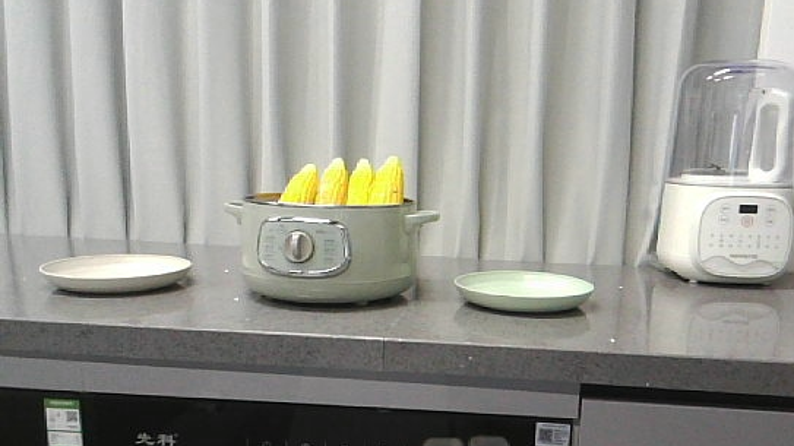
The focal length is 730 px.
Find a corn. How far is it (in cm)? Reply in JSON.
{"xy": [300, 190], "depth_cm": 104.9}
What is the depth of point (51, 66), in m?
1.425
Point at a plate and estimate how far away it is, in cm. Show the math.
Position in the image: (512, 297)
Endpoints: (461, 291), (591, 291)
Apparent size = 591 - 461 = 130 px
Physical size ≈ 17.4 cm
Distance from the camera = focal length * physical size / apparent size = 730 * 17.4 / 130 = 97.7 cm
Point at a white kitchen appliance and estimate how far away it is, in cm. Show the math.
Position in the image: (726, 209)
Endpoints: (721, 281), (736, 63)
Apparent size = sqrt((736 - 721)^2 + (281 - 63)^2) = 219 px
Physical size ≈ 35.2 cm
Distance from the camera = focal length * physical size / apparent size = 730 * 35.2 / 219 = 117.3 cm
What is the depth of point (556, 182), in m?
1.396
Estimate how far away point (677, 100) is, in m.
1.293
